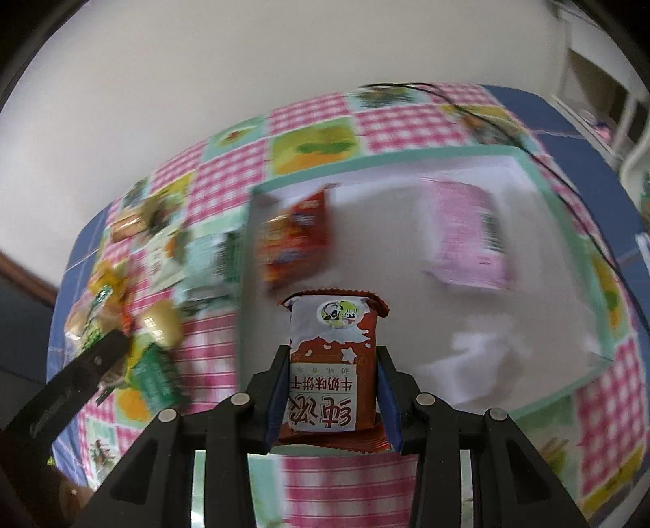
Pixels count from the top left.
> Camera distance of the spot at (427, 271)?
That's 7.2 in.
> farther from camera: the spot at (151, 149) than the spot at (378, 423)? Reply YES or NO.
YES.
> Does the spot at (231, 338) appear deeper in the image than the spot at (302, 340)? Reply YES or NO.
YES.
> Could you estimate how far the spot at (357, 212) is from the camera?
8.6 in.
